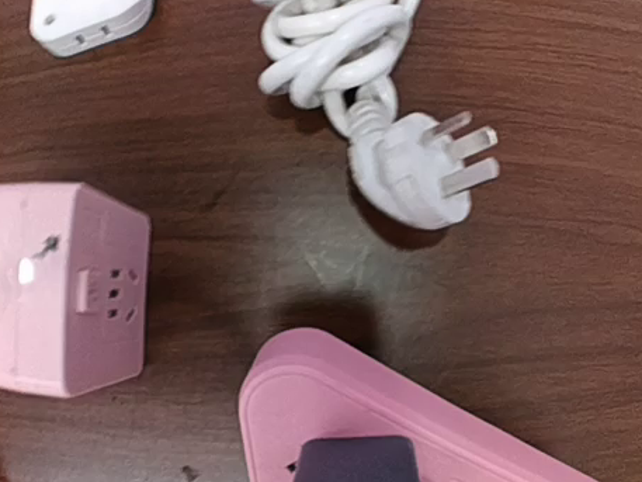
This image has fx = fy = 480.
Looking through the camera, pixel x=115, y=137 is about 18 cm away.
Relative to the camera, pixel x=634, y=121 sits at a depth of 18 cm.
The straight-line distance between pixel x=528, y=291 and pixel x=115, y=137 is 17 cm.
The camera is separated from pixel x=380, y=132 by 15 cm.
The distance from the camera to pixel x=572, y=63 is 18 cm.
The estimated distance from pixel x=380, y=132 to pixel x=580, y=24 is 13 cm.
